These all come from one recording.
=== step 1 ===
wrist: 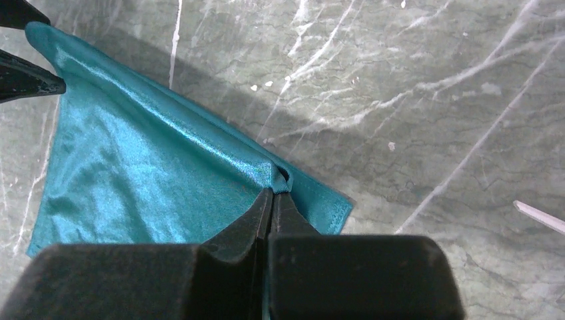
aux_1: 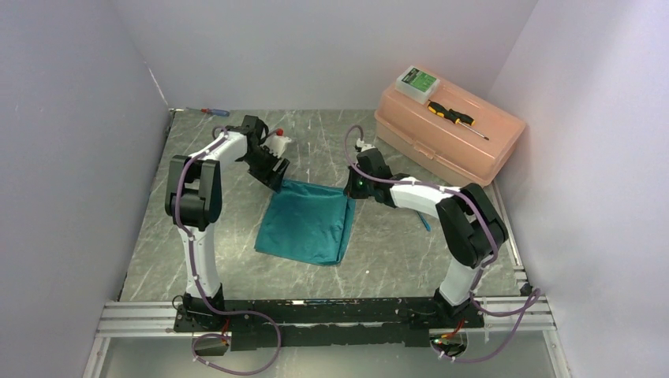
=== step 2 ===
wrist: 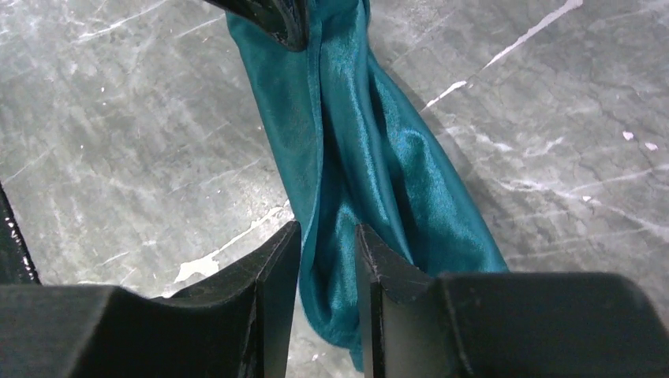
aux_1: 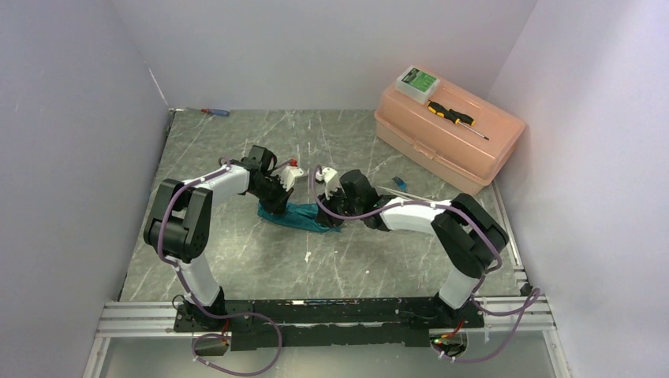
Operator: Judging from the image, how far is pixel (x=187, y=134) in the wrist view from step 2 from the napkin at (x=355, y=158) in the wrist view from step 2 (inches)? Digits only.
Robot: 4.8
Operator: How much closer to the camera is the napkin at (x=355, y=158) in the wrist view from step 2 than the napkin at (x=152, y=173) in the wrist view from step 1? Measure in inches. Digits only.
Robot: 2.2
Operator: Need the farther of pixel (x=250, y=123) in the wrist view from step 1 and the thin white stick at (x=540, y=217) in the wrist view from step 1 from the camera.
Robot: pixel (x=250, y=123) in the wrist view from step 1
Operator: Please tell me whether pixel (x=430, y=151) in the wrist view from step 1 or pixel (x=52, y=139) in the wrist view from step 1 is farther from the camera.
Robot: pixel (x=52, y=139) in the wrist view from step 1
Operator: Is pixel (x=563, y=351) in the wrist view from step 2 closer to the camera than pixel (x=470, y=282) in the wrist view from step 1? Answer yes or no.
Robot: yes
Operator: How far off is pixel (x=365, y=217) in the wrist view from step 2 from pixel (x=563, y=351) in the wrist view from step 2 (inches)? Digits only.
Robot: 5.6
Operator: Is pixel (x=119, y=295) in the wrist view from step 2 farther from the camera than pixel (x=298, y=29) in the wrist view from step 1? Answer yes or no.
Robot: no
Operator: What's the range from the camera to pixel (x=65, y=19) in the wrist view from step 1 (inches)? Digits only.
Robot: 9.6
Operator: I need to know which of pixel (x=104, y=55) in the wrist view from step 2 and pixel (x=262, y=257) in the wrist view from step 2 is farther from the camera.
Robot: pixel (x=104, y=55) in the wrist view from step 2
